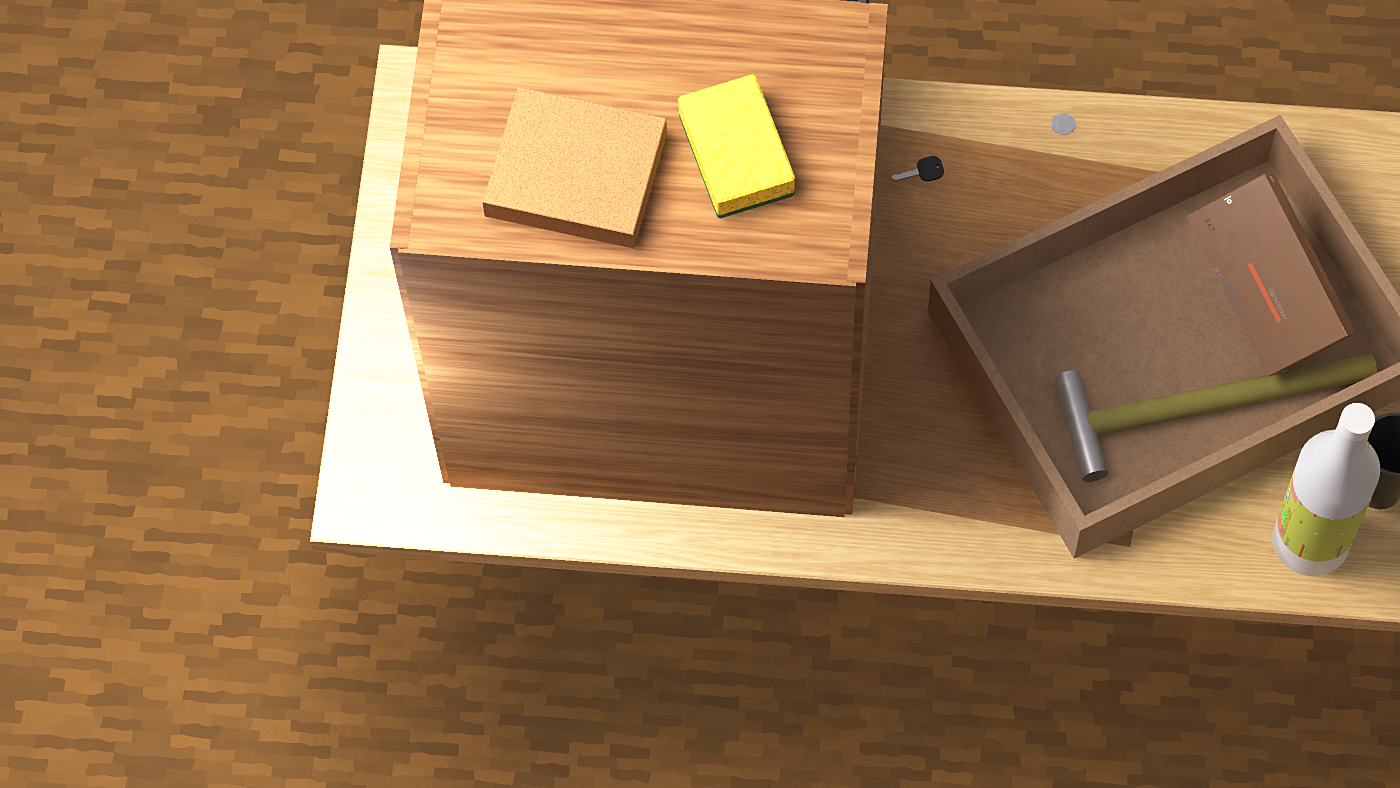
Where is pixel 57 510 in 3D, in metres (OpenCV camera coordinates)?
(-0.757, 0.137, 4.133)

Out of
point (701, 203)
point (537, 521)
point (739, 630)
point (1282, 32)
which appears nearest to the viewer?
point (701, 203)

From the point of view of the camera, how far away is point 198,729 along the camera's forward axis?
4021 millimetres

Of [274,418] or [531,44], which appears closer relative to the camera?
[531,44]

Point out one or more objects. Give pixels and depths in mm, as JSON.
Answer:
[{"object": "box", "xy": [575, 167], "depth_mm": 2984}, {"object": "coin", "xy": [1063, 124], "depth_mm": 3618}]

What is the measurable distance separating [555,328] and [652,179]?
0.600 ft

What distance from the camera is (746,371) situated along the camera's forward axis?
123.96 inches

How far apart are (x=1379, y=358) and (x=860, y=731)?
2.691ft

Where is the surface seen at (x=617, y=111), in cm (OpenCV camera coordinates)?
(-7.1, -24.2, 300.5)

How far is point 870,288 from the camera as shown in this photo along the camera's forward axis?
11.597ft

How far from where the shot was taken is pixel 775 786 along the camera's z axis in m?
3.980

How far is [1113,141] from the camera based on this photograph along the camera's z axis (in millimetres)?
3611

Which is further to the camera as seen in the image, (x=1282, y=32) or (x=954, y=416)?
(x=1282, y=32)

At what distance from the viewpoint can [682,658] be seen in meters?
4.044

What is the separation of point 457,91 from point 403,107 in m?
0.604

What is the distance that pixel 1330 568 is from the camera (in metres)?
3.404

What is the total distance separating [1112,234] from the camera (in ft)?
11.695

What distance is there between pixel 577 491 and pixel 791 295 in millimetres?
530
